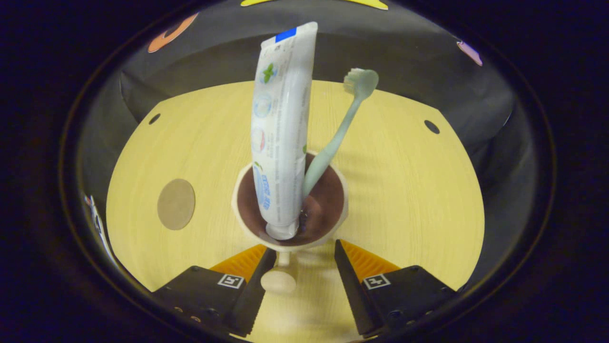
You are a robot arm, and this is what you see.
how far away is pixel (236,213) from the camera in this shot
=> approx. 9.0 cm
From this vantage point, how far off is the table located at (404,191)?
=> approx. 20.7 cm
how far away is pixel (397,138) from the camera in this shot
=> approx. 25.1 cm
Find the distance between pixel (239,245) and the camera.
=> approx. 16.8 cm
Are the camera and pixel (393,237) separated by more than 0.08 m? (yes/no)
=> yes
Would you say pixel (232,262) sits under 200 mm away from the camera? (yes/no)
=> yes
